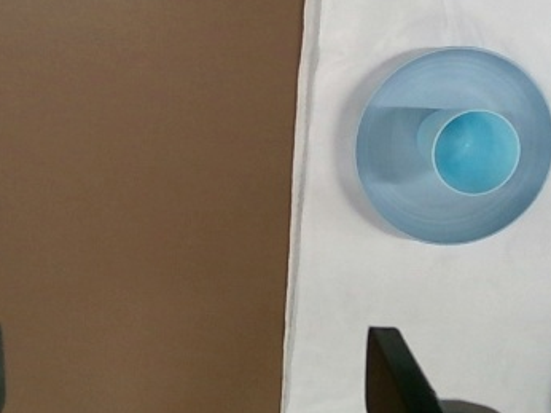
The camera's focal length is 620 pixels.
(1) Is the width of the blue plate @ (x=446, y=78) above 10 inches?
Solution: no
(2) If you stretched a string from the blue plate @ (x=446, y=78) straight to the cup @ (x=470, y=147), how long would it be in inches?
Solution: 2.9 inches
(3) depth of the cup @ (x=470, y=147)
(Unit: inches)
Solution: 23.0 inches
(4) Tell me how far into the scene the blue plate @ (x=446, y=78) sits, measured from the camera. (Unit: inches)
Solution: 24.0 inches
